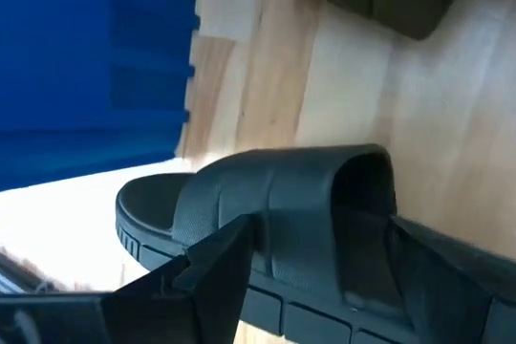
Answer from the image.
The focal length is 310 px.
**Question:** Give the two-axis move, ignoring depth, that centers the gripper on the black slide at (363,280).
**Answer:** right 14 mm / down 12 mm

